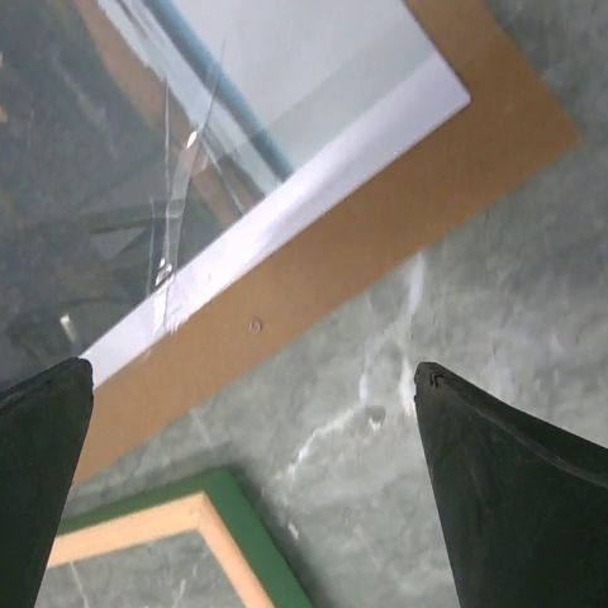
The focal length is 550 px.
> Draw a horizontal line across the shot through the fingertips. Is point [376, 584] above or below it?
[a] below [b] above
[a] below
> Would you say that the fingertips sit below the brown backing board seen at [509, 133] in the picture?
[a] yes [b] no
[a] yes
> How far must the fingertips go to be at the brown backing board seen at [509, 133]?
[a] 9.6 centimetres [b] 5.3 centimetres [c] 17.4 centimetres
[a] 9.6 centimetres
